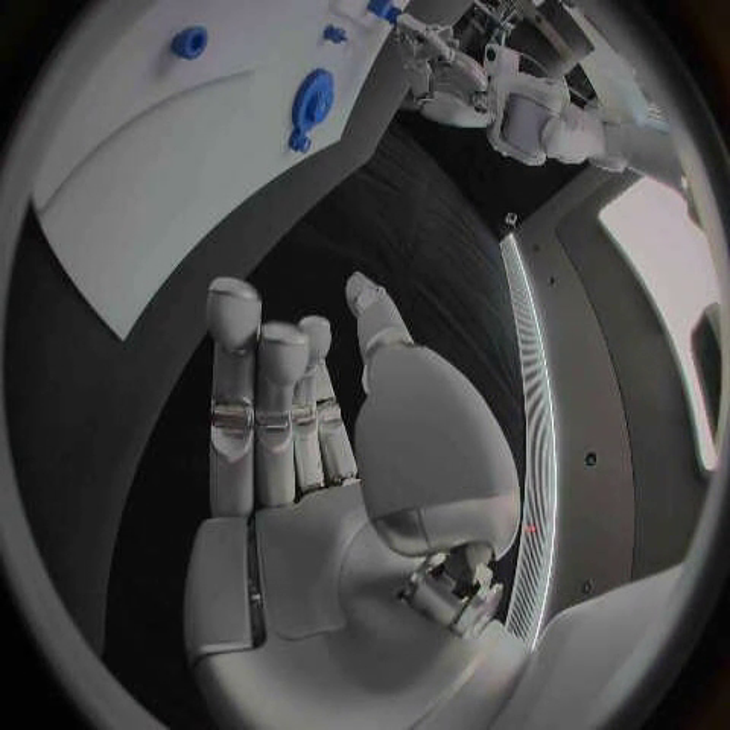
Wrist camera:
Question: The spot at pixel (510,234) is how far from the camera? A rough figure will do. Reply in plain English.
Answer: The depth is 223 cm.

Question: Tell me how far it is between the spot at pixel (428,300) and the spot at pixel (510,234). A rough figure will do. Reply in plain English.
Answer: My estimate is 241 cm.

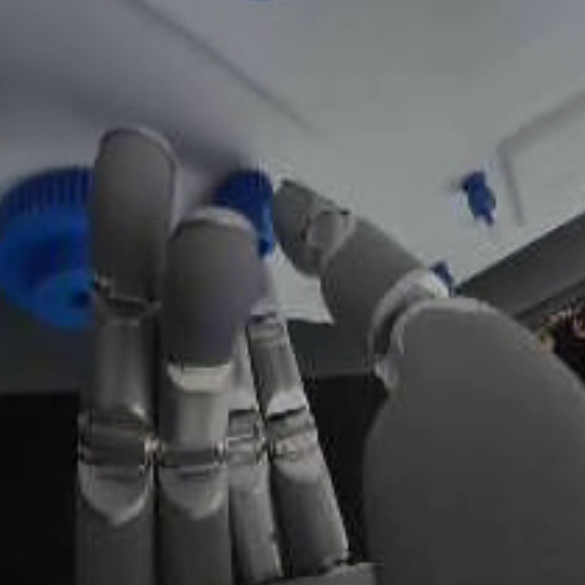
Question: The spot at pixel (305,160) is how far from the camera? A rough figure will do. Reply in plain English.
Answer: The depth is 13 cm.

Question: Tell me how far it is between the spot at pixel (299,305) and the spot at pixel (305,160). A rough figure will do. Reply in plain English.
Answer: My estimate is 13 cm.

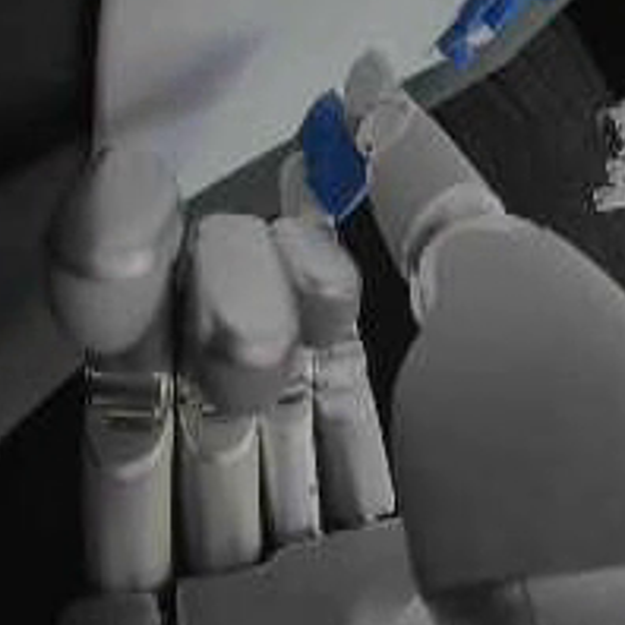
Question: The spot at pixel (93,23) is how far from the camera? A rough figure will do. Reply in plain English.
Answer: The depth is 8 cm.

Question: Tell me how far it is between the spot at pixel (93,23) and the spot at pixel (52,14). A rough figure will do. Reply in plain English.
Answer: My estimate is 1 cm.

